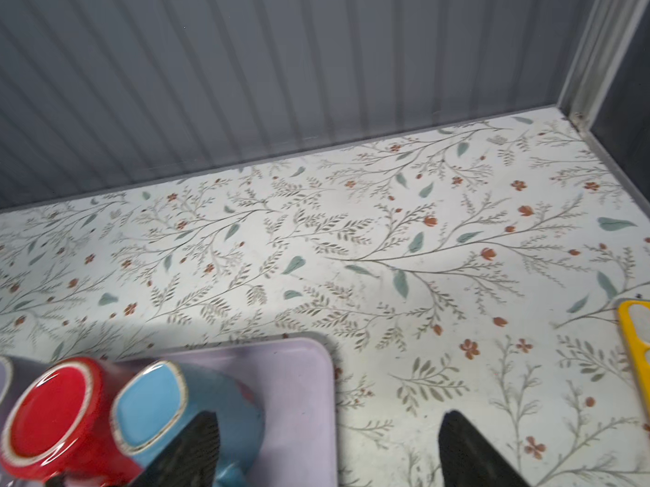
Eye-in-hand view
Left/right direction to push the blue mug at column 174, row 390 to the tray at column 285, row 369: right.
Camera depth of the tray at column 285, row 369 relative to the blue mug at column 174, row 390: farther.
